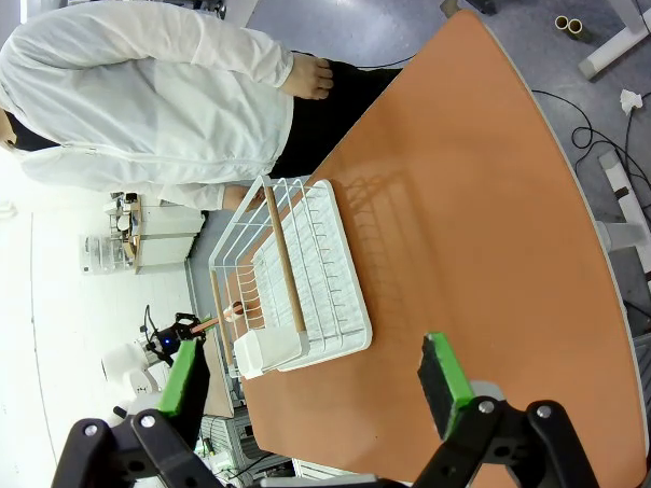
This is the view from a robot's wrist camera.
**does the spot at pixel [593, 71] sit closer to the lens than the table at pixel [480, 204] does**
no

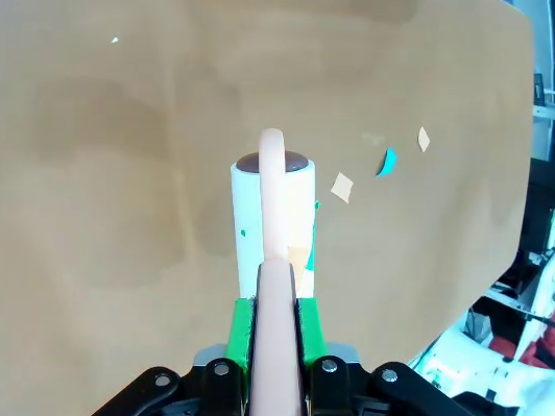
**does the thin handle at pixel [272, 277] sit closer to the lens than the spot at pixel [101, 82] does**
yes

